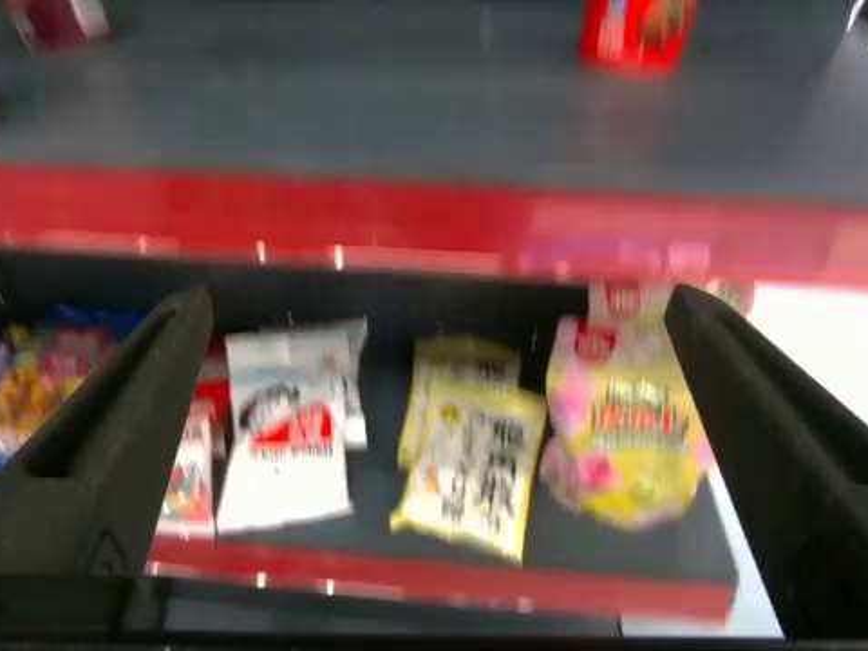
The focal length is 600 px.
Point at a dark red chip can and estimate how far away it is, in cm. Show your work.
Pixel: (635, 33)
Edges: (583, 36), (686, 36)
Apparent size = 686 - 583 = 103 px
True size: about 6.2 cm
Depth = focal length * true size / apparent size = 600 * 6.2 / 103 = 36.1 cm
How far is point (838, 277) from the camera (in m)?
0.29
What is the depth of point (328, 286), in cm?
74.9
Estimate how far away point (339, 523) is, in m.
0.61
